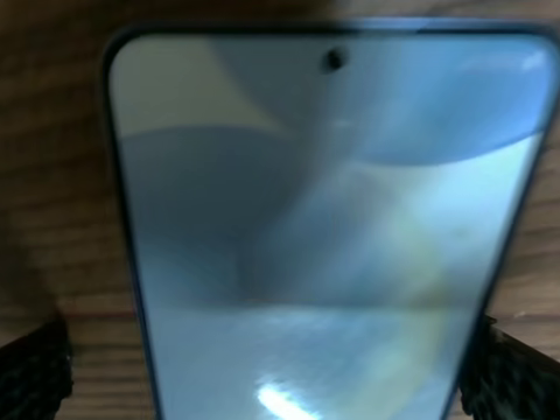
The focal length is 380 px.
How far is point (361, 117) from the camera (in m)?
0.07
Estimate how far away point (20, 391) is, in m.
0.08
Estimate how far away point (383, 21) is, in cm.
6.4
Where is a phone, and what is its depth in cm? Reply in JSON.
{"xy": [326, 145], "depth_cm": 7.2}
